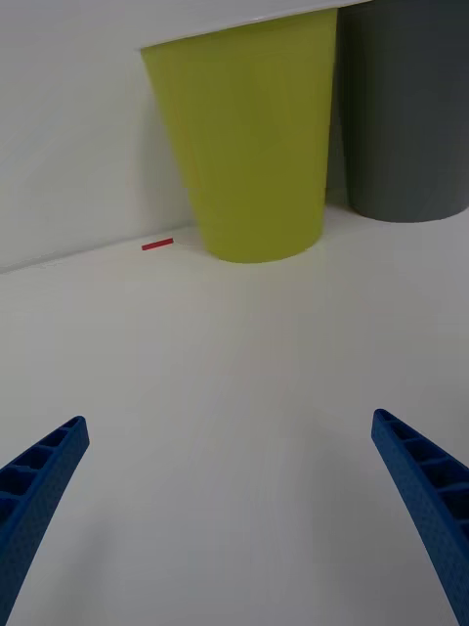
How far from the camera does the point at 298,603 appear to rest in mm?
183

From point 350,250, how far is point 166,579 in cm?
36.8

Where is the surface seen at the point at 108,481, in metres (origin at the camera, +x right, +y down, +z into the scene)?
(-0.083, 0.112, 0.256)

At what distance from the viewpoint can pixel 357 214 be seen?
523mm

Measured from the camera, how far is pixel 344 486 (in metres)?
0.224

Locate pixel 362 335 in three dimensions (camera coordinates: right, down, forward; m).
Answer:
(0.110, 0.018, 0.326)

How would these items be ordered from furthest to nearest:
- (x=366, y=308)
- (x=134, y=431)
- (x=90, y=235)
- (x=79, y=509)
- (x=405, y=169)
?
(x=90, y=235), (x=405, y=169), (x=366, y=308), (x=134, y=431), (x=79, y=509)

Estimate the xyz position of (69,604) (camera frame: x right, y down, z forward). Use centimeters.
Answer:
(-8.6, 15.3, 20.0)

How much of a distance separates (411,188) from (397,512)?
0.374 meters

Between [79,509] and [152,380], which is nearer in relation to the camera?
[79,509]

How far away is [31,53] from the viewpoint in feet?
1.414

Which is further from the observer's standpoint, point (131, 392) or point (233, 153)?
point (233, 153)

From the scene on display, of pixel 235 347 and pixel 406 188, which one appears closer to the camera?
pixel 235 347

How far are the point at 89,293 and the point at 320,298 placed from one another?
10.99 inches

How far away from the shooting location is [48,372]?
362 mm

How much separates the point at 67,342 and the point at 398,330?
0.319m

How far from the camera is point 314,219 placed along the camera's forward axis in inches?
17.95

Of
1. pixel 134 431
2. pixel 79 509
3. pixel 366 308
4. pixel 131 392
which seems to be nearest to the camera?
pixel 79 509

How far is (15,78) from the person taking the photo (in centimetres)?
44.0

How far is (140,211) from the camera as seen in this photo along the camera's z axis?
0.562 meters

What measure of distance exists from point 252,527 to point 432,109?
0.426 metres

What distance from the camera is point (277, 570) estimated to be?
19.6cm

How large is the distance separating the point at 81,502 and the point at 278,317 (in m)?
0.221
